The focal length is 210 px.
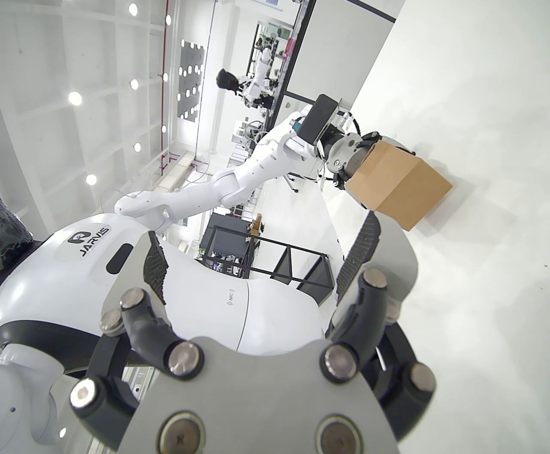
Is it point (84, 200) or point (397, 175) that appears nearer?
point (397, 175)

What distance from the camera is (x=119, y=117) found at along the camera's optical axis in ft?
16.35

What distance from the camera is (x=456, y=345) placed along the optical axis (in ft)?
0.72

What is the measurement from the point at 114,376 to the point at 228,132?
6.85 m

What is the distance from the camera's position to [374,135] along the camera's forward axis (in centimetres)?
32.7

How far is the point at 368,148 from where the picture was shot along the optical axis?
330 millimetres

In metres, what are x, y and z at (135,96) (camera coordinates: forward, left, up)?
(5.137, 3.374, 3.186)

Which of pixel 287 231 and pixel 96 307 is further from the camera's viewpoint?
pixel 287 231

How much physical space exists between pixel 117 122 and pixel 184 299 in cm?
636.6

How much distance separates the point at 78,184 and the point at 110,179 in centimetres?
74.8

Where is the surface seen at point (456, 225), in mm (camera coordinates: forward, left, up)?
(259, -255, -8)

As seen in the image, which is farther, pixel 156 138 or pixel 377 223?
pixel 156 138

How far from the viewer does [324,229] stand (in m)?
2.32

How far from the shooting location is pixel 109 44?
4195 mm

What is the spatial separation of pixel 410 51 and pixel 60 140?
6.04m

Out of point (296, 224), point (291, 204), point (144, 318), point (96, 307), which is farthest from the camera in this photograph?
point (291, 204)

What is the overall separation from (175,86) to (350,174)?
23.992 ft

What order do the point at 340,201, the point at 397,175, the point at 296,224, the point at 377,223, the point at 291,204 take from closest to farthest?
the point at 377,223 → the point at 397,175 → the point at 340,201 → the point at 296,224 → the point at 291,204

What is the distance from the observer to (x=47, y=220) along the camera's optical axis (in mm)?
4420

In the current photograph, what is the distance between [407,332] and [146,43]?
282.92 inches

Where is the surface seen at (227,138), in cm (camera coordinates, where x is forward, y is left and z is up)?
(637.1, 124.0, 253.2)

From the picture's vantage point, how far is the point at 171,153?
6.85 m

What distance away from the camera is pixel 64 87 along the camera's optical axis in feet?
12.42
